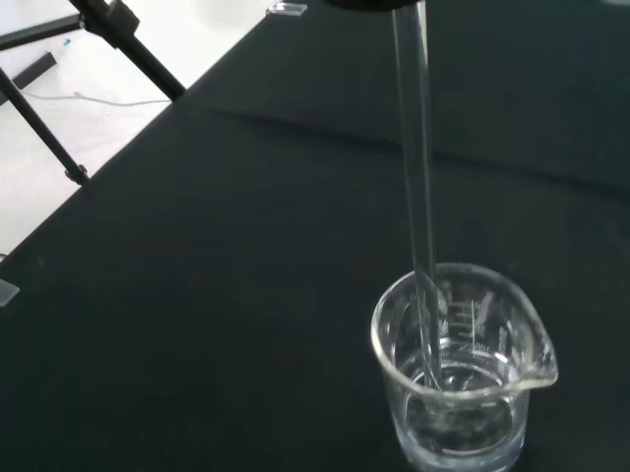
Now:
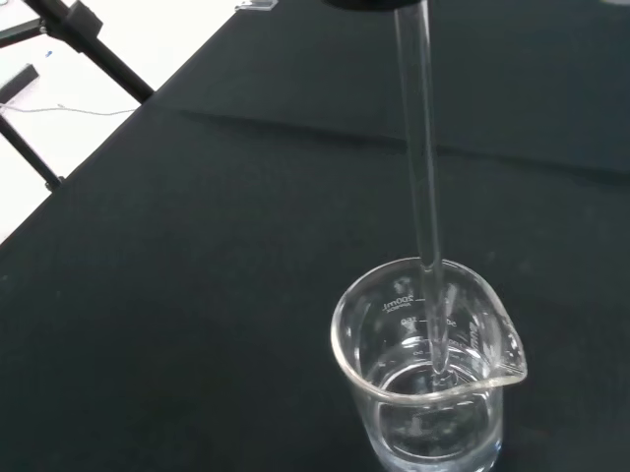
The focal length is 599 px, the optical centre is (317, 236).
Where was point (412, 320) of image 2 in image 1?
[445, 322]
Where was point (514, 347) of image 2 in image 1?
[546, 353]
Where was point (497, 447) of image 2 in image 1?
[520, 447]
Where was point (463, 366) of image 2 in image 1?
[488, 369]
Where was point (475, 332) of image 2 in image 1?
[505, 337]
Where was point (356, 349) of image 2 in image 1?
[393, 344]
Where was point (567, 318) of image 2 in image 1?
[588, 326]
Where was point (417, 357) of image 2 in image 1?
[443, 358]
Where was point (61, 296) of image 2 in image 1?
[97, 284]
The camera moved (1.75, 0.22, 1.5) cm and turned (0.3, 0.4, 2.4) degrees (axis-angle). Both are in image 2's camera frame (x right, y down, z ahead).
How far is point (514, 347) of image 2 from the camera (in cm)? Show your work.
In image 1: (546, 353)
Lens distortion: small
Without the rotation = (546, 353) rotated by (-0.3, -0.4, -2.4) degrees = (546, 346)
Parallax in x = 546 - 514 = 32 px
Pixels from centre = 546 - 317 = 229 px
Depth = (focal length * move right - pixels from centre * move ahead) / parallax = (599 * 1.75 - 229 * 1.5) / 32 = (1048.25 - 343.5) / 32 = 704.75 / 32 = 22.0 cm
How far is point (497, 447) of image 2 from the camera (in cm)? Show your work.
In image 1: (520, 447)
Lens distortion: small
Without the rotation = (520, 447) rotated by (-0.3, -0.4, -2.4) degrees = (524, 441)
Parallax in x = 524 - 497 = 27 px
Pixels from centre = 524 - 317 = 207 px
Depth = (focal length * move right - pixels from centre * move ahead) / parallax = (599 * 1.75 - 207 * 1.5) / 27 = (1048.25 - 310.5) / 27 = 737.75 / 27 = 27.3 cm
